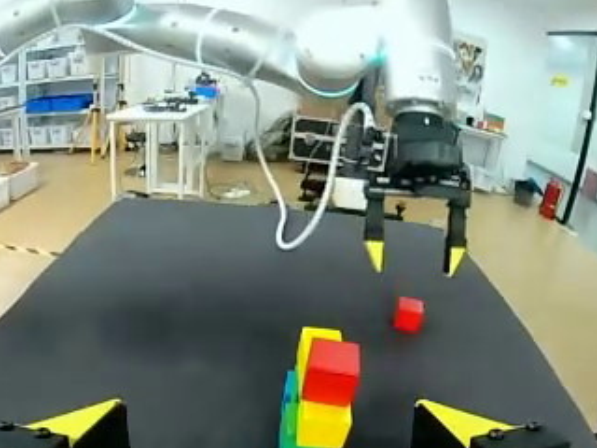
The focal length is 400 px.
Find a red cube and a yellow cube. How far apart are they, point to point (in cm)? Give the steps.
Red cube: at (333, 366), depth: about 22.2 cm
Yellow cube: at (323, 426), depth: about 22.6 cm
Gap in the image plane: about 4.0 cm
Depth gap = 22.6 - 22.2 = 0.4 cm
Total distance = sqrt(gap in the image plane^2 + depth gap^2) = sqrt(4.0^2 + 0.4^2) = 4.0 cm
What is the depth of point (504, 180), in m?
4.38
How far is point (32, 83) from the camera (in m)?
3.67
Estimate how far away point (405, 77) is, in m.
0.41
